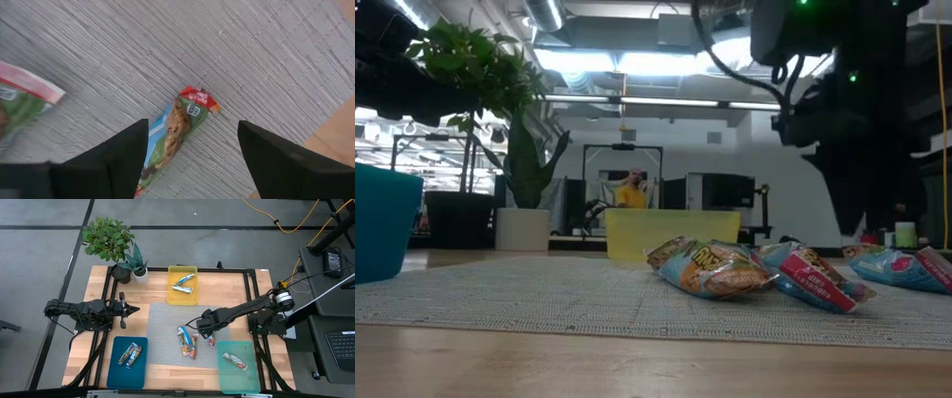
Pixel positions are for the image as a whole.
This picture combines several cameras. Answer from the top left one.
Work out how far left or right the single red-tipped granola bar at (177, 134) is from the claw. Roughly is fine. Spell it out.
one centimetre to the left
